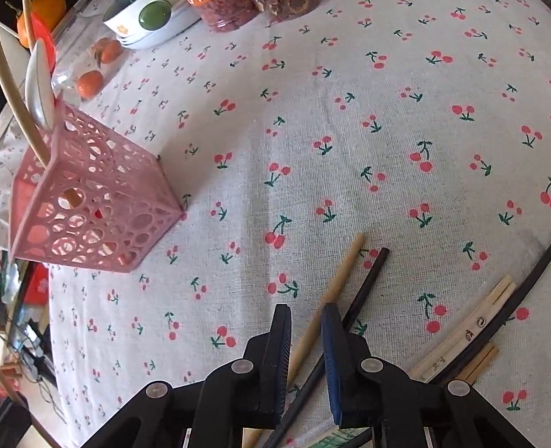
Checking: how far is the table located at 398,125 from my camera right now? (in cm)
13.5 centimetres.
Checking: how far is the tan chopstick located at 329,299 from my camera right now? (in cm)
12.6 centimetres.
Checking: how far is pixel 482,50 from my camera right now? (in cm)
12.2 centimetres.
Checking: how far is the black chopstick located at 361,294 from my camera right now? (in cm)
12.0 centimetres.
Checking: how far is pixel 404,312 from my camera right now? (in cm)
11.1 centimetres.
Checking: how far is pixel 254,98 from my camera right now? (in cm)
18.0 centimetres.
